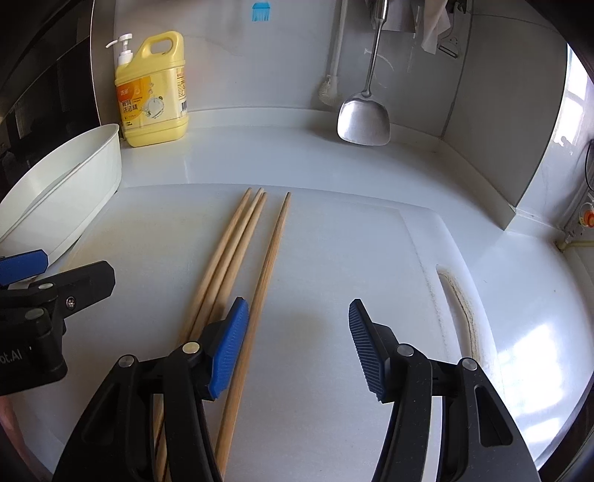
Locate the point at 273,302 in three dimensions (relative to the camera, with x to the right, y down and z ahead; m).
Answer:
(-0.015, 0.031, 0.139)

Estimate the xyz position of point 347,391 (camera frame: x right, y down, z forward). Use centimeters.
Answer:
(2.7, 7.5, 10.6)

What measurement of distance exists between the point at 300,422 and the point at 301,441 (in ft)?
0.04

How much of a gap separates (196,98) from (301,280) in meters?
0.43

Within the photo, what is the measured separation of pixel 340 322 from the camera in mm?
135

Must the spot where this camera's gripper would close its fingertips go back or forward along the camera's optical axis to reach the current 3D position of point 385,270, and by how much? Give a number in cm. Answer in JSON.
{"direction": "forward", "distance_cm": 3.6}

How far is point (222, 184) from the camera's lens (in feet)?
0.73

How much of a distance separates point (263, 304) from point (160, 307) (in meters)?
0.07

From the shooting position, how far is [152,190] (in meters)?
0.21

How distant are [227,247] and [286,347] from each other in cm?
8.5

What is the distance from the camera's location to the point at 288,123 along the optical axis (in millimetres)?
394

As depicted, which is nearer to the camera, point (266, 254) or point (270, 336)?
point (270, 336)

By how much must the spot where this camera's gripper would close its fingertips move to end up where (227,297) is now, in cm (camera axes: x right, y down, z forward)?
(-4.5, -0.9, 0.7)

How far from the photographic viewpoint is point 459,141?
13.80 inches

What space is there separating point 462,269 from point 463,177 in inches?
11.45

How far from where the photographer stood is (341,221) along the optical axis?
0.20m

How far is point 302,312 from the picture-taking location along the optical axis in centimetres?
13.7

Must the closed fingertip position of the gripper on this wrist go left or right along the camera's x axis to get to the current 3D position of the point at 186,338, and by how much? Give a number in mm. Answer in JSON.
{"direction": "left", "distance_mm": 65}

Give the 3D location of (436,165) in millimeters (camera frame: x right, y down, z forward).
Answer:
(268, -170, 362)

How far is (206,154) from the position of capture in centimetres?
29.4

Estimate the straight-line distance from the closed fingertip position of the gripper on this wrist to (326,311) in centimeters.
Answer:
1.9

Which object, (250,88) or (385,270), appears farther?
(250,88)

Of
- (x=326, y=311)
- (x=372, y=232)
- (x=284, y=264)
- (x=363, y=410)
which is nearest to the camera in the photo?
(x=363, y=410)

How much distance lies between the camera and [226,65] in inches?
12.06

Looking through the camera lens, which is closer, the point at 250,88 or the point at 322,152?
the point at 322,152

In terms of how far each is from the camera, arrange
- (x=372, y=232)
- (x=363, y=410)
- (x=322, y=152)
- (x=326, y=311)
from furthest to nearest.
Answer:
(x=322, y=152) → (x=372, y=232) → (x=326, y=311) → (x=363, y=410)

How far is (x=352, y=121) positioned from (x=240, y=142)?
18.8 cm
